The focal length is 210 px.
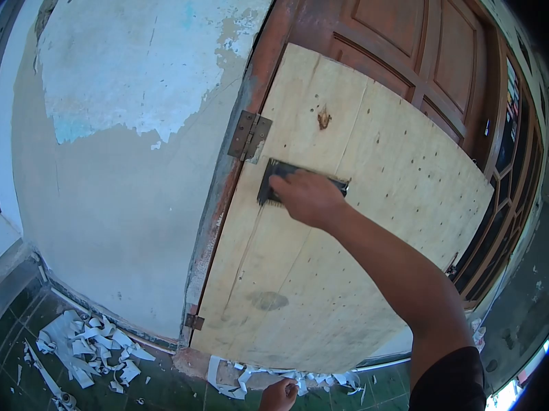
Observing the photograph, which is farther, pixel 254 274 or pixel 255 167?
pixel 254 274

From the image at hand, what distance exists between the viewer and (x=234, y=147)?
1.337 feet

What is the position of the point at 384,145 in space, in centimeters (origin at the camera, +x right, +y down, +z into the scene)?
(24.2, -12.9, 40.3)

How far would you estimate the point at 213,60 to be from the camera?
31.1 cm

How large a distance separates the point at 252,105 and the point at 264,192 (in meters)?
0.176

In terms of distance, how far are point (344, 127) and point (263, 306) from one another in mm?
525

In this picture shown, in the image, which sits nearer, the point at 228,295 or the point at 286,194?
the point at 286,194

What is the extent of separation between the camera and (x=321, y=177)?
14.06 inches

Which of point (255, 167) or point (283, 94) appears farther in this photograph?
point (255, 167)

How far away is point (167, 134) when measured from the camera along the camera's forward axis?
360 millimetres

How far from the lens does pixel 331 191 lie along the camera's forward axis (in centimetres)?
34.4

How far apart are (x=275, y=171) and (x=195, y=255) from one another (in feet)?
0.981

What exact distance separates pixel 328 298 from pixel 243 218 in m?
0.352

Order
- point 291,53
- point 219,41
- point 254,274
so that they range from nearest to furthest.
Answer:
point 219,41
point 291,53
point 254,274

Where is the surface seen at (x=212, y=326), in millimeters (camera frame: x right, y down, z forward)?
(-211, 432, 638)

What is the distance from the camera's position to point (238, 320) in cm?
61.6

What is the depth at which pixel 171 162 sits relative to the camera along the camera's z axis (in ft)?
1.242

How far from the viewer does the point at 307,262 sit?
0.515 m

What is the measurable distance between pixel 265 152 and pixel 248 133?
2.01 inches

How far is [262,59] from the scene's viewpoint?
0.335m

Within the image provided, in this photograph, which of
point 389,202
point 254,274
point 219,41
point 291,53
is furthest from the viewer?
point 254,274

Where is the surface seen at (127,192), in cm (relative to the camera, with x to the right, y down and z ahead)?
(-32.8, -3.2, 39.3)

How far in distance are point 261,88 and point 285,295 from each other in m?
0.521
